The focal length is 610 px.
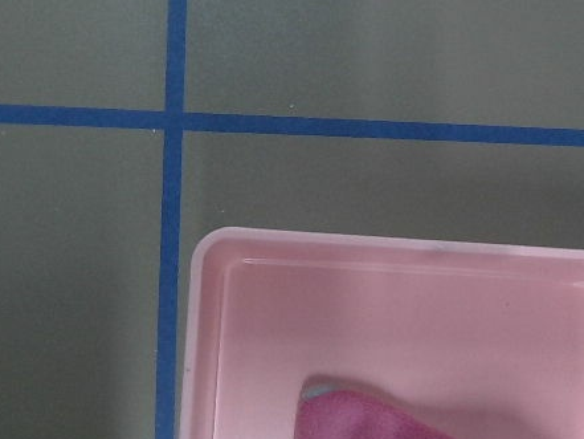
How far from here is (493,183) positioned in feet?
1.163

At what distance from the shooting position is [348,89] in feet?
1.152

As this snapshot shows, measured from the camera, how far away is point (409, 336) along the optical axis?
340 millimetres

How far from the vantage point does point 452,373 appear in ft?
1.120

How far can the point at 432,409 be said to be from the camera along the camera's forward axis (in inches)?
13.32

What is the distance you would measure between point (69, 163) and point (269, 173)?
0.352ft

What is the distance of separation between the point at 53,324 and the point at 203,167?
115 millimetres

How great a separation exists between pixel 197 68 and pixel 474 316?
20.9cm

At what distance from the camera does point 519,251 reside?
0.805 feet

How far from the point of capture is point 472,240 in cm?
35.0

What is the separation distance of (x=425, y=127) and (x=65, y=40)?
0.672 feet

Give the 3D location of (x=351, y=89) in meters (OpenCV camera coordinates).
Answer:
(0.034, -0.074, 0.351)

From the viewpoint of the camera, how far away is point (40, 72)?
0.337m

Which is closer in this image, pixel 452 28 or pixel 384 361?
pixel 384 361

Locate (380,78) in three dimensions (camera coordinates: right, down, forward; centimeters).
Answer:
(5.1, -8.1, 35.3)

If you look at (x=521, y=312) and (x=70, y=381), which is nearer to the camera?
(x=70, y=381)

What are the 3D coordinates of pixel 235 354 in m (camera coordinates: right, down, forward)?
(-0.031, 0.073, 0.329)

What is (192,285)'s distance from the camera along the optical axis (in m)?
0.231

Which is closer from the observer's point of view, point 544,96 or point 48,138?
point 48,138

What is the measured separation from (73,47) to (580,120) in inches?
11.55

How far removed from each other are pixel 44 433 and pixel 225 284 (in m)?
0.122
